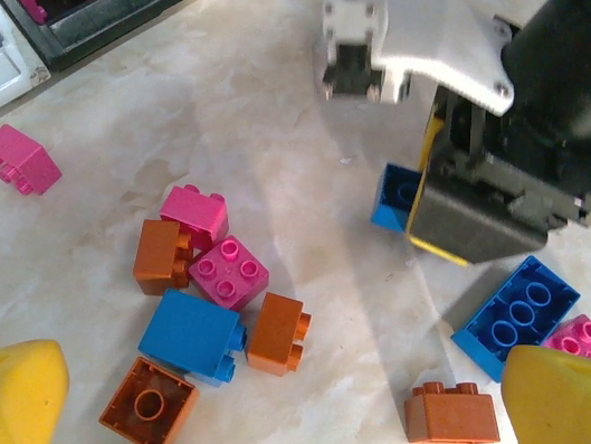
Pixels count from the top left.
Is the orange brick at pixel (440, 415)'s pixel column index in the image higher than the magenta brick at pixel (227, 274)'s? Yes
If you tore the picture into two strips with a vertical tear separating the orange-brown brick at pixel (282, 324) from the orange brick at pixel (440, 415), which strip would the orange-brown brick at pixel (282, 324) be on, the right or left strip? Left
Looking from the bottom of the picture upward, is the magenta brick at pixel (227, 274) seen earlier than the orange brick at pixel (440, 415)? No
